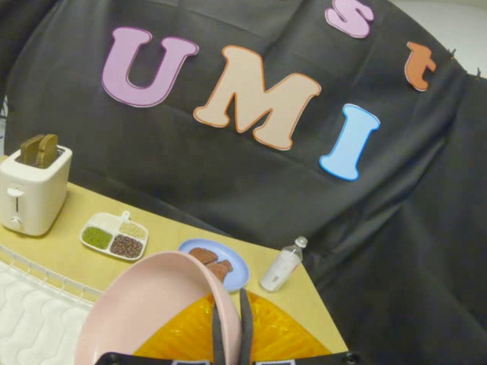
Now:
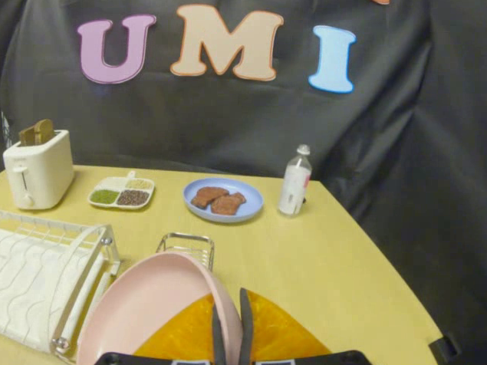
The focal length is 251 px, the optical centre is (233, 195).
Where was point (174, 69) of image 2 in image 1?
[197, 113]
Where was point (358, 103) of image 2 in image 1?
[357, 192]
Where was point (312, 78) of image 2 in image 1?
[323, 159]
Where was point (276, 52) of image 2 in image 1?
[300, 123]
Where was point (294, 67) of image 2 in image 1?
[312, 142]
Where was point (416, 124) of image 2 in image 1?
[400, 217]
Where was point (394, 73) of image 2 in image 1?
[400, 166]
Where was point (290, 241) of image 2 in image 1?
hidden
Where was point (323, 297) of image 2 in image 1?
out of view
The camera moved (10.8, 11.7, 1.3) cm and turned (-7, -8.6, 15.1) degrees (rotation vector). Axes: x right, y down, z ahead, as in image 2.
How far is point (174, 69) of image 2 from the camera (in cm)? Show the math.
Same point in image 1: (197, 113)
Lens distortion: too large to triangulate
Depth by eye ≈ 73.8 cm
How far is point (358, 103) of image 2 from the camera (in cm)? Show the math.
Same point in image 1: (357, 192)
Lens distortion: too large to triangulate
Depth by eye ≈ 78.8 cm
